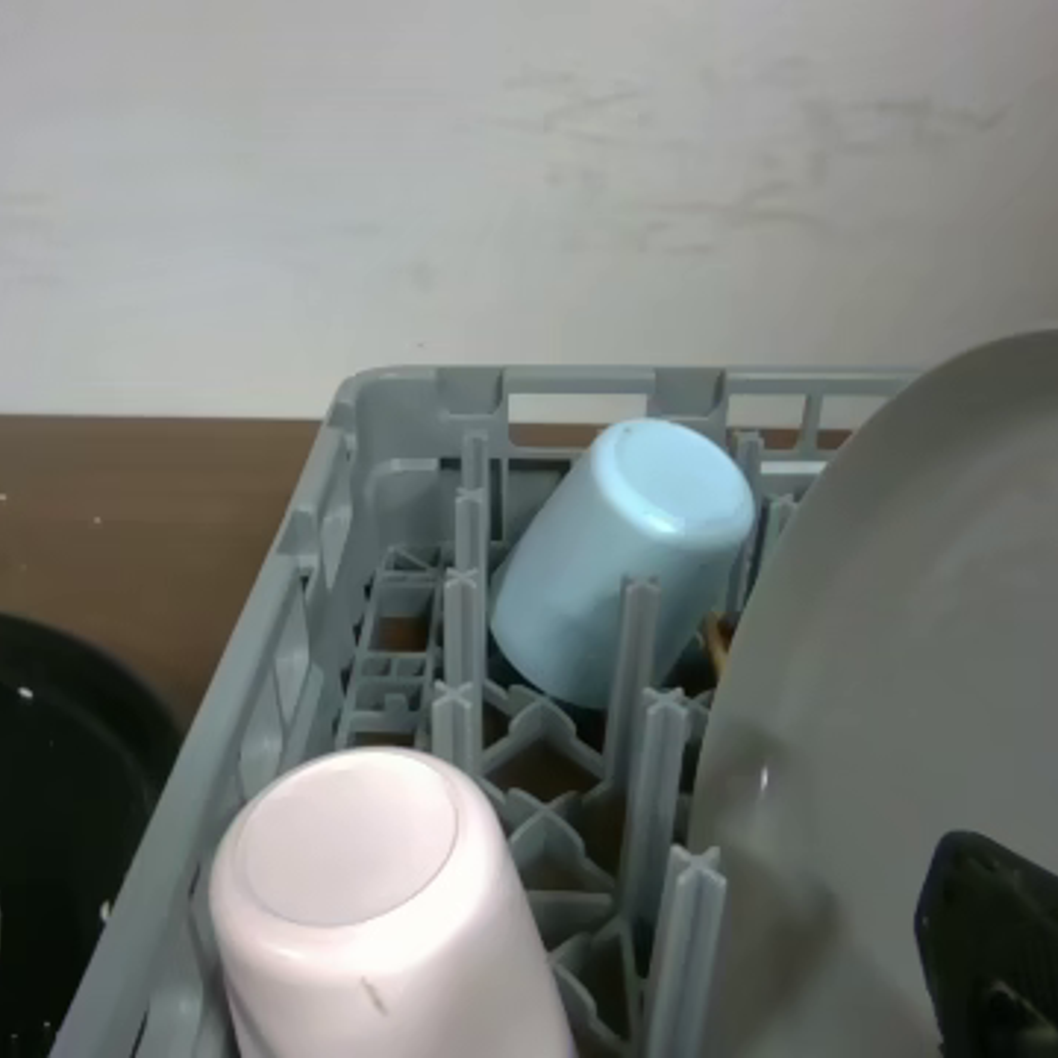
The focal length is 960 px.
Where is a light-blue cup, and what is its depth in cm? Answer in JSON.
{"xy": [648, 515], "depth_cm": 29.5}
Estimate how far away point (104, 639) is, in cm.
42.9
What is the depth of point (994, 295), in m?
0.57
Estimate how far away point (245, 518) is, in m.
0.53
